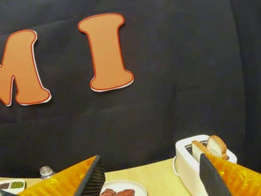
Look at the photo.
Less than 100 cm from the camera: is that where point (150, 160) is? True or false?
true
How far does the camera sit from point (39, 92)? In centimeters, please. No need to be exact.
68
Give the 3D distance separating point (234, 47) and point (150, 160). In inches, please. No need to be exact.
26
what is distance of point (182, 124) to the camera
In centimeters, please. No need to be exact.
81
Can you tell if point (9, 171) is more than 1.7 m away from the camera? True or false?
false
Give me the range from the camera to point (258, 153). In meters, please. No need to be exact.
0.75
